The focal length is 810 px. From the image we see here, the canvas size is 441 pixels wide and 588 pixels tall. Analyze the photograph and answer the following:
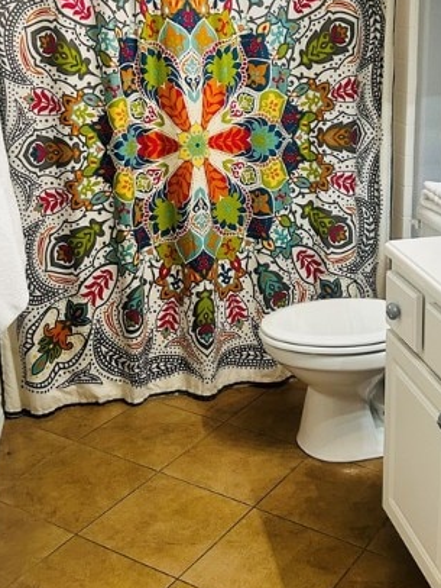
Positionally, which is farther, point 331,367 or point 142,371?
point 142,371

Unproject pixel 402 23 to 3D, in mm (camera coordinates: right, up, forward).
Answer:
(577, 854, 2479)

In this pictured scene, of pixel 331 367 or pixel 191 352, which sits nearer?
pixel 331 367

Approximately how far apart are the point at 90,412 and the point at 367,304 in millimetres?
1019

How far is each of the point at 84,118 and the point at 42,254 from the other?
465 millimetres

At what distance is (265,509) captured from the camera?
2.30 meters

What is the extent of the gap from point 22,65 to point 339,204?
1121 millimetres

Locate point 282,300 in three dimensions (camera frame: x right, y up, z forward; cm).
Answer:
(22, -2, 283)

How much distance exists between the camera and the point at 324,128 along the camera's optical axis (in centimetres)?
265

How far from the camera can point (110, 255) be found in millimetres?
2718

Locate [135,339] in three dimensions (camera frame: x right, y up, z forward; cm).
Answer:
(-29, -15, 280)

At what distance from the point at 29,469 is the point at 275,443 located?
75cm

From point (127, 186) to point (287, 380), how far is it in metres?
0.92

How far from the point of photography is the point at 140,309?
2759mm

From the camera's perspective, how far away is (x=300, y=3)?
2.51m

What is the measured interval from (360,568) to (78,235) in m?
1.33

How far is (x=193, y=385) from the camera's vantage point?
290cm

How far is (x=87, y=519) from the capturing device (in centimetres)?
231

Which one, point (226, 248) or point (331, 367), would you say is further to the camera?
point (226, 248)

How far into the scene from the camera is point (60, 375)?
281cm

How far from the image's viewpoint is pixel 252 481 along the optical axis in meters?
2.43
